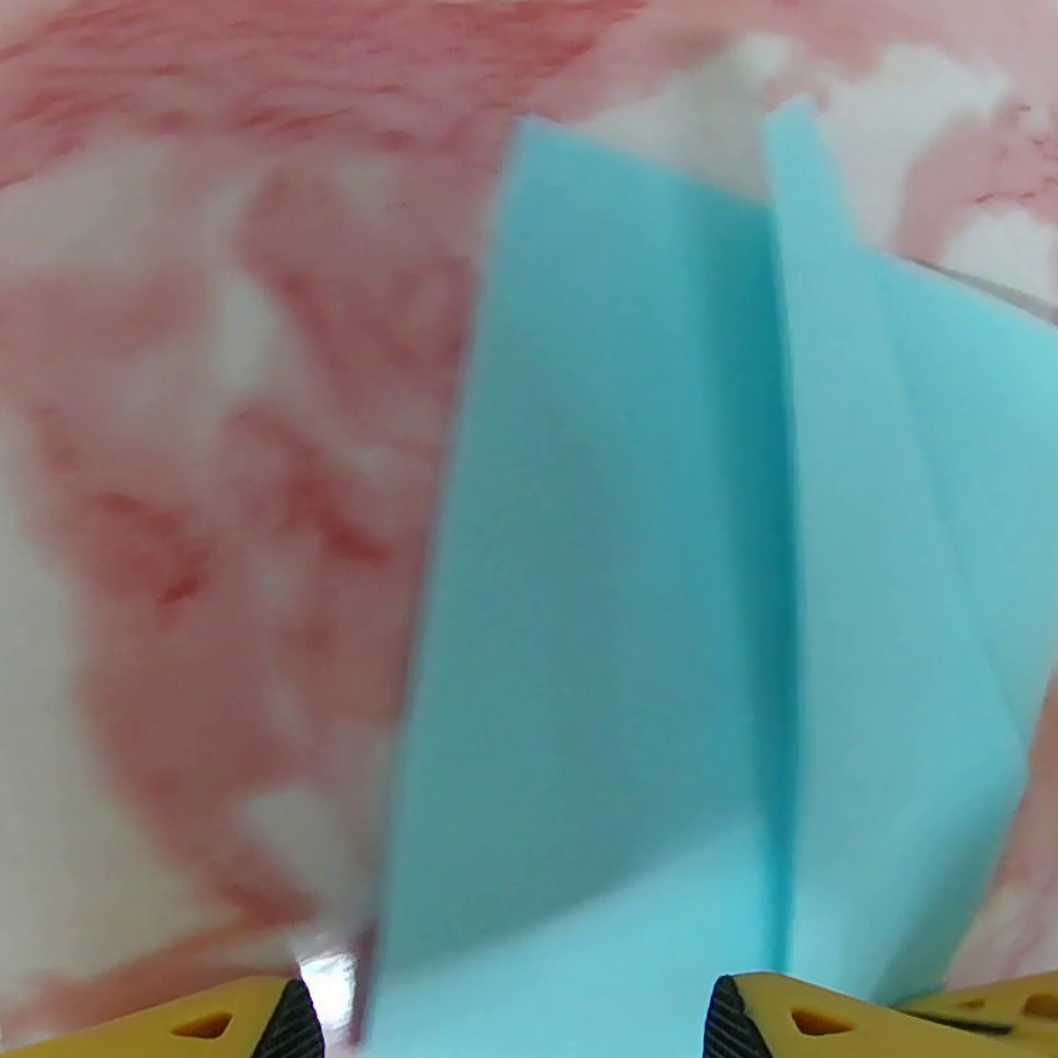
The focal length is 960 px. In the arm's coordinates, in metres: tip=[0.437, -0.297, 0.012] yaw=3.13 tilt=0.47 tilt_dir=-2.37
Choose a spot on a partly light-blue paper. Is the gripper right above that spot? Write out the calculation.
Partly light-blue paper: pixel (747, 489)
Where the gripper would land: (430, 958)
Gap right in the image ≈ 0.036 m
Gap up in the image ≈ 0.049 m
Image right, in the arm's axes = (cos(yaw), sin(yaw)) = (cos(3.13), sin(3.13)) = (-1.000, 0.012)
Image up, in the arm's axes = (-sin(yaw), cos(yaw)) = (-0.012, -1.000)
Move = gap right × image right + gap up × image up = 0.036 × (-1.000, 0.012) + 0.049 × (-0.012, -1.000) = (-0.037, -0.049) m
Goal = tip + move = (0.437, -0.297) + (-0.037, -0.049) = (0.400, -0.346) m
Length of the move = √((-0.037)² + (-0.049)²) = 0.061 m
Lined up (within 0.02 m)? 0.061 ≥ 0.02, so no
